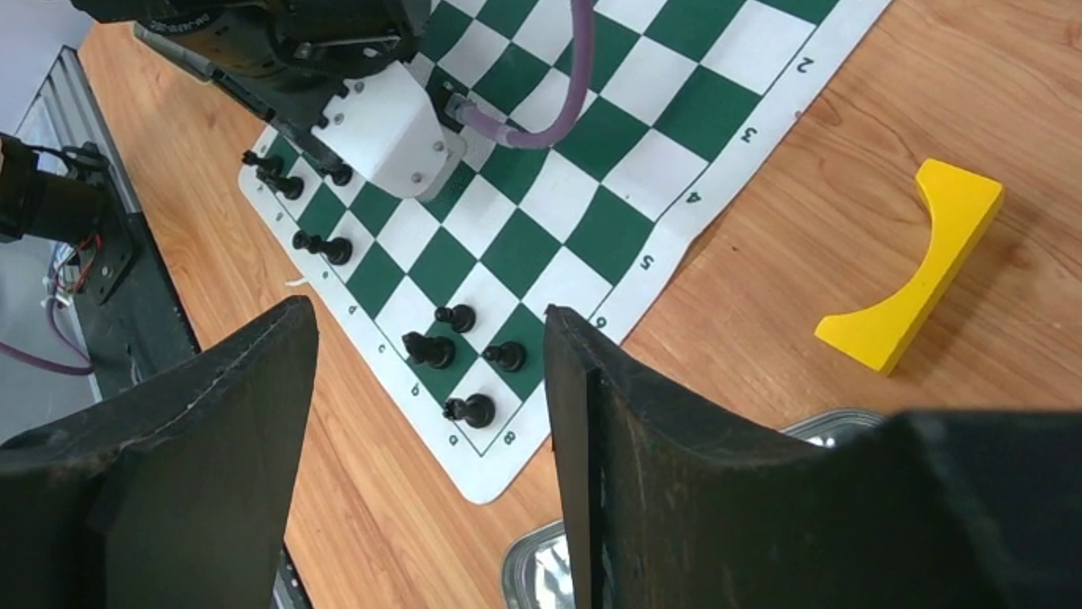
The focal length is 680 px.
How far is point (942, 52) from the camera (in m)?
0.264
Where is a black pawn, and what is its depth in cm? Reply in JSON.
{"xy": [472, 410], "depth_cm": 34.5}
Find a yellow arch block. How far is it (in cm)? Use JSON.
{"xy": [871, 333], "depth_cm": 23.6}
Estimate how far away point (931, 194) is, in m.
0.235
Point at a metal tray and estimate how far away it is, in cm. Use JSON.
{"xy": [537, 568], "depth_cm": 31.1}
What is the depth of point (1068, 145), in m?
0.235
